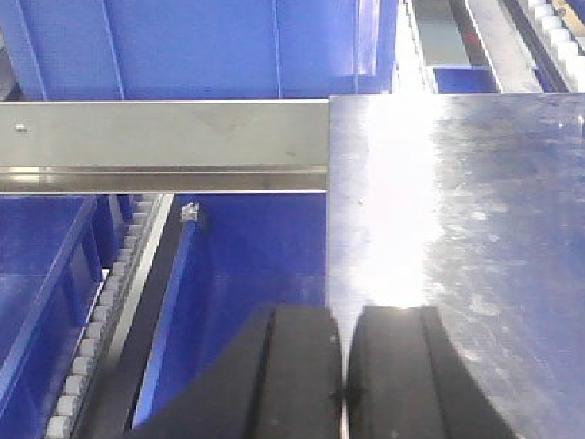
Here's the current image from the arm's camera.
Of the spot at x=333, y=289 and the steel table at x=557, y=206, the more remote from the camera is the steel table at x=557, y=206.
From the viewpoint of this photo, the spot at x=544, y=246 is 38 cm away.
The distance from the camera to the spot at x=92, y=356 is 109 cm.
